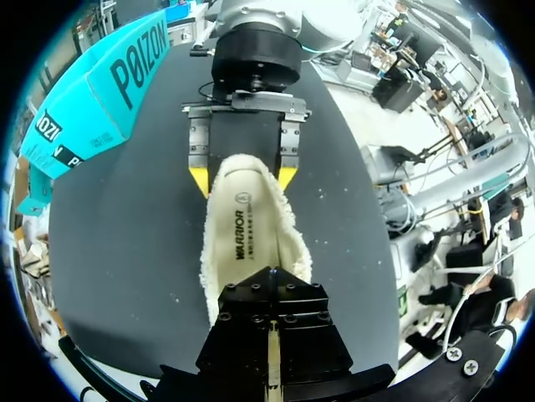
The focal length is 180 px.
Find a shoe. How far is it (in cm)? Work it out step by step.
Pixel: (252, 227)
Edge pixels: (202, 248), (292, 212)
Size in the image = sqrt((292 - 202)**2 + (248 - 212)**2) = 97 px
Real size ~ 9.1 cm
Depth = focal length * real size / size in the image = 180 * 9.1 / 97 = 16.9 cm
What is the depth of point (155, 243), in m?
0.181
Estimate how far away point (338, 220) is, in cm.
23.4
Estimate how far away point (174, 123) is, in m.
0.230
